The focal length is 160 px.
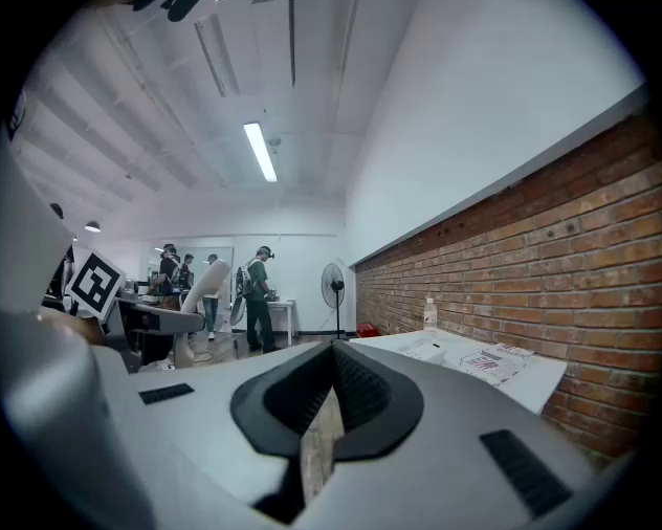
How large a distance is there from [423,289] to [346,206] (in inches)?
108.66

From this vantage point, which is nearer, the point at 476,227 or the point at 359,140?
the point at 476,227

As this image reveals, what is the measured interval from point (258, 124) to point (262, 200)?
2.090 meters

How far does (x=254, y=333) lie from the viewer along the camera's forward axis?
7.783 ft

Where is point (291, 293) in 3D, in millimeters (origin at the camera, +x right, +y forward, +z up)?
(-812, 3194, -596)

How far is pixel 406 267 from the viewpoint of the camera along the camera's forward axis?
4.411 ft

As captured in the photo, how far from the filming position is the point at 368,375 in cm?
7.2

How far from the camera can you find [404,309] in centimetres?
134.9

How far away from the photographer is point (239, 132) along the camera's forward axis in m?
1.835

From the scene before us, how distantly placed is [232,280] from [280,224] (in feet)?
5.409

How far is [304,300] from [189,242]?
10.857ft

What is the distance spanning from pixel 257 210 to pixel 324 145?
2089 mm

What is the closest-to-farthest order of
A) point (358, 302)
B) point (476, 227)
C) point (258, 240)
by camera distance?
1. point (476, 227)
2. point (358, 302)
3. point (258, 240)

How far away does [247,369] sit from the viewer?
0.069 meters

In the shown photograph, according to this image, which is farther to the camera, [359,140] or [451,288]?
[359,140]

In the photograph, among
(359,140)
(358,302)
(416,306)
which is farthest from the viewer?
(358,302)

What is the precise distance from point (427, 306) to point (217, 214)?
4.371m

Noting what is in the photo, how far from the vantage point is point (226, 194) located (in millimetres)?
3318

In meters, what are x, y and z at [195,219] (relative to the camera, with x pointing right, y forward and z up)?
(-3.426, 3.209, 1.146)

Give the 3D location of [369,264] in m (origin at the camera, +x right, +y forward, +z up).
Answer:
(0.584, 2.375, 0.008)

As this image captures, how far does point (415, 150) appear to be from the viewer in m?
0.883

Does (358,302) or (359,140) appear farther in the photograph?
(358,302)

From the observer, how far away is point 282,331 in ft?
9.792
